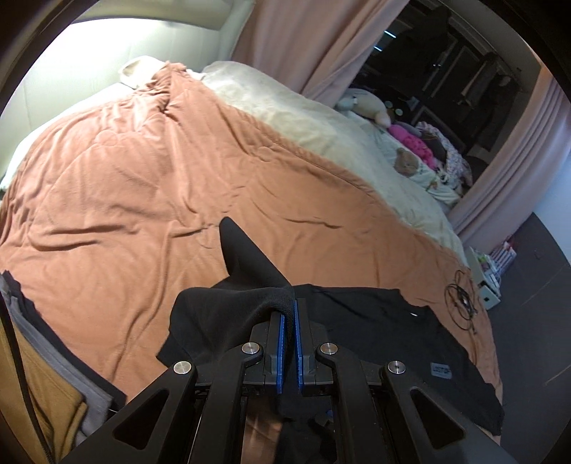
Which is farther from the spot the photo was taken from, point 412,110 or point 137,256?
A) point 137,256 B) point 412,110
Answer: B)
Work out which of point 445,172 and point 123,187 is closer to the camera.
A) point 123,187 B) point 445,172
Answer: A)
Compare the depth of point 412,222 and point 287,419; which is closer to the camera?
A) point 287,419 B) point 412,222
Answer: A)
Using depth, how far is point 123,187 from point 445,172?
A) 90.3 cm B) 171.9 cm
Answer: B)
